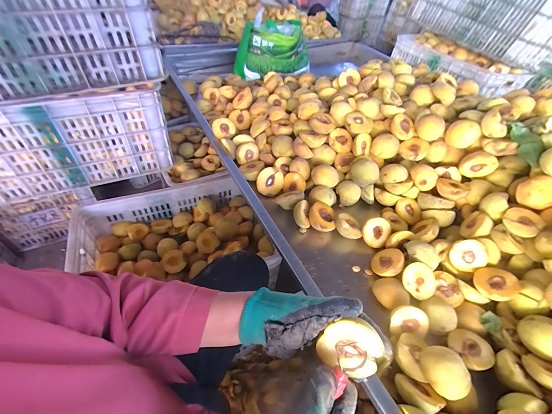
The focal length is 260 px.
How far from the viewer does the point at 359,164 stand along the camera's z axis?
2.152 ft

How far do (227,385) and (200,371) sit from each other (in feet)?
0.845

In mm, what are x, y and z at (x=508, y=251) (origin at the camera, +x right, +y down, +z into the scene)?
(448, 85, 507)

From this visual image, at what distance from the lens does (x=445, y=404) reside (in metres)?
0.371

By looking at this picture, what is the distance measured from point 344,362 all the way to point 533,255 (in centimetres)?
47.6

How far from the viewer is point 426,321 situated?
44.7 cm

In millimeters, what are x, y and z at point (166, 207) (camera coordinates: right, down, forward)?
(-368, 1, 884)

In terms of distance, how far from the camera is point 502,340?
0.448 m

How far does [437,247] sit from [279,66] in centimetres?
87.8

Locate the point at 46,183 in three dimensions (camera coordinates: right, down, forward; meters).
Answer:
(-0.668, -0.069, 0.766)

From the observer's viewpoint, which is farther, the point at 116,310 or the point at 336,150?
the point at 336,150

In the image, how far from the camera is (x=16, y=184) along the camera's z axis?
729 millimetres

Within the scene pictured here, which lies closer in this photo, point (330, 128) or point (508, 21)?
point (330, 128)

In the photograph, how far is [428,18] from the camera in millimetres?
1192

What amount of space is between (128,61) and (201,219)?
493 millimetres

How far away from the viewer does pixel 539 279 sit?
476 millimetres

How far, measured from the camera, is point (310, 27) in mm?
1514

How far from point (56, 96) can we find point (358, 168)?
732 mm

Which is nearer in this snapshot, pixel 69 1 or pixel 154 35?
pixel 69 1

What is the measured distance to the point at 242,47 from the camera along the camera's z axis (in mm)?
1041

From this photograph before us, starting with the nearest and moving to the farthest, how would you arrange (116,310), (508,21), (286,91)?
(116,310), (286,91), (508,21)

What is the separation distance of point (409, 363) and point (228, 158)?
1.925 feet

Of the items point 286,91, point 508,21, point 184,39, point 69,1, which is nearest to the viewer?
point 69,1
